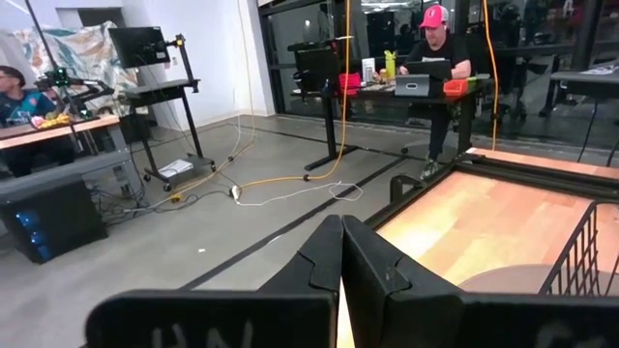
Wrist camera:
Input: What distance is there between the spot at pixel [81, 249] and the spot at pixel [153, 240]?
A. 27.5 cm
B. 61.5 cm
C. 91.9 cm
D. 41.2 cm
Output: B.
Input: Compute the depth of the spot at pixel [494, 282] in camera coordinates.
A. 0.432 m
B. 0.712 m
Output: A.
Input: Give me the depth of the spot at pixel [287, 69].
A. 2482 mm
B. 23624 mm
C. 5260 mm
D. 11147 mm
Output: C.
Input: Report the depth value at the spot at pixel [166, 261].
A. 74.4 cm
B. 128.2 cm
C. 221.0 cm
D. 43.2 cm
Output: C.
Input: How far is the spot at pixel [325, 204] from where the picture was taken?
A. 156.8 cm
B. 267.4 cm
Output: B.
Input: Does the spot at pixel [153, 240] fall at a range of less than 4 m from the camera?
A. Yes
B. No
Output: A.
